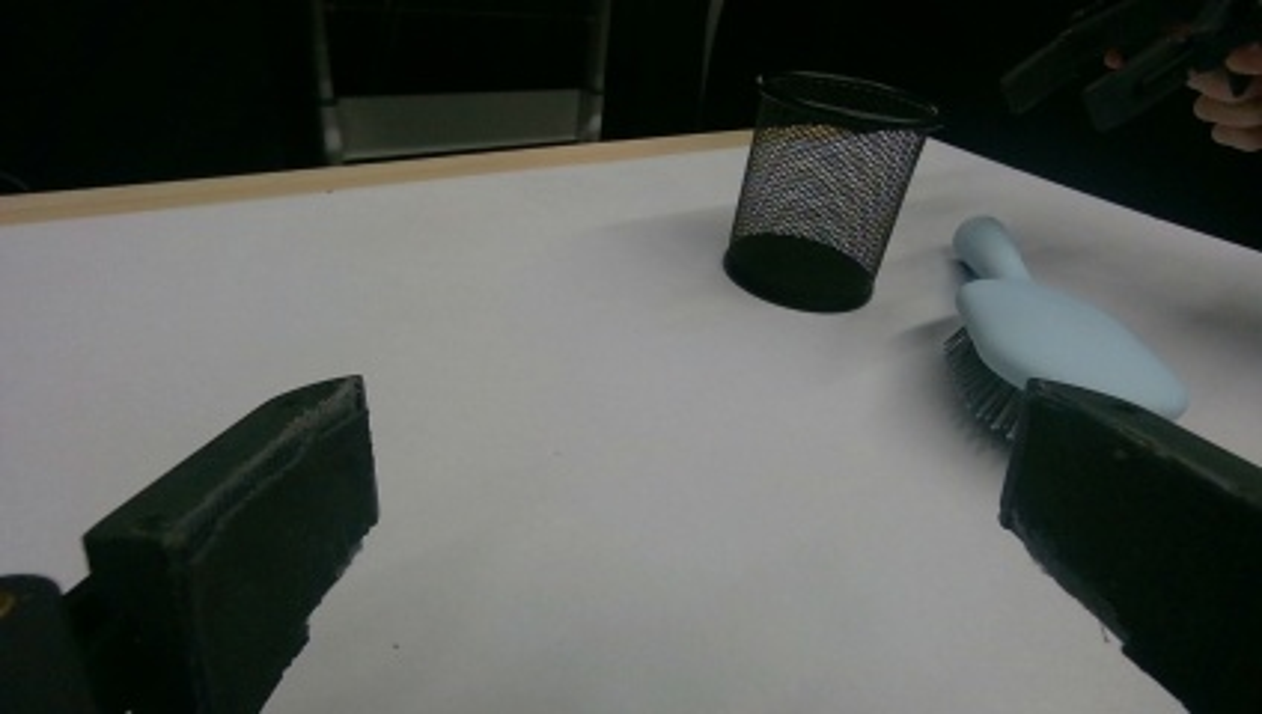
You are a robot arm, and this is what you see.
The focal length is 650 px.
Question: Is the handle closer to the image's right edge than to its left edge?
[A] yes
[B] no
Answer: A

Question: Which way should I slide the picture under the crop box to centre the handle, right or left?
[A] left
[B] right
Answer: A

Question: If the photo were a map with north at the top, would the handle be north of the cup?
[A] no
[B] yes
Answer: A

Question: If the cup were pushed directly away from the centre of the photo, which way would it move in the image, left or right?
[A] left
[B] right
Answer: B

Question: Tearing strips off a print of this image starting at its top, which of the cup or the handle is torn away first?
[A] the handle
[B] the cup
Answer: B

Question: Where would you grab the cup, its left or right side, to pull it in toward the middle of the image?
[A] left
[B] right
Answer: A

